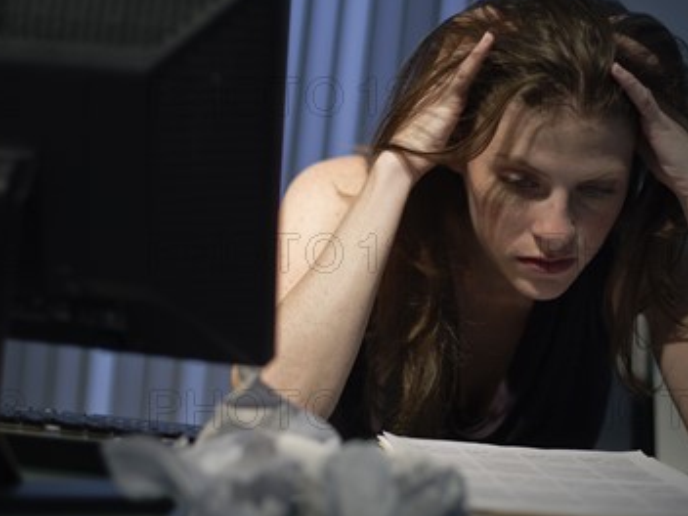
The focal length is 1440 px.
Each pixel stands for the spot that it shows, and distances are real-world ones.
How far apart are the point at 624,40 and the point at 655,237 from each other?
26cm

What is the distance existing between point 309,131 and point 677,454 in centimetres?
129

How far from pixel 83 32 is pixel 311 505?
1.22ft

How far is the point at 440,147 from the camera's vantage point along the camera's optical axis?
1.63m

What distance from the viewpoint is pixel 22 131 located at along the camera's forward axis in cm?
105

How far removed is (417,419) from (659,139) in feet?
1.40

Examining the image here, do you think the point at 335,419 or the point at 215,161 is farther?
the point at 335,419

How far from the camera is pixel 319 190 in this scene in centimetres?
183

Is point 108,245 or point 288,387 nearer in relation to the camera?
point 108,245

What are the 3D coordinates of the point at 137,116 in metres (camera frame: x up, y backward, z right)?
(0.10, -1.03, -0.15)

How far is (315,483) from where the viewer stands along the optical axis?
3.10ft

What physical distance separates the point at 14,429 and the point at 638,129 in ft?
2.64

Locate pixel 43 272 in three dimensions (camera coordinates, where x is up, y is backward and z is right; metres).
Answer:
(-0.01, -1.08, -0.23)

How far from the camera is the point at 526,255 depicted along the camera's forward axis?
61.3 inches

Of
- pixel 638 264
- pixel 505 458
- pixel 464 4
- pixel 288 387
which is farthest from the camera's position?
pixel 464 4

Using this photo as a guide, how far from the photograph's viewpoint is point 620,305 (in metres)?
1.84

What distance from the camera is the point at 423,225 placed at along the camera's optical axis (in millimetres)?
1818

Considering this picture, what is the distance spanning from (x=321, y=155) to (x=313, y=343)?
1887 mm

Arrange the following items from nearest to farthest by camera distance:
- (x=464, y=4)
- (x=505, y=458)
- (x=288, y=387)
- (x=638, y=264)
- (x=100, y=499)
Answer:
(x=100, y=499) < (x=505, y=458) < (x=288, y=387) < (x=638, y=264) < (x=464, y=4)

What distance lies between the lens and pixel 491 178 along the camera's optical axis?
1584 millimetres

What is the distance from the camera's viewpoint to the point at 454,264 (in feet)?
6.09

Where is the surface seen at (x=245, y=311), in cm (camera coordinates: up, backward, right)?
(-4, -110, -8)
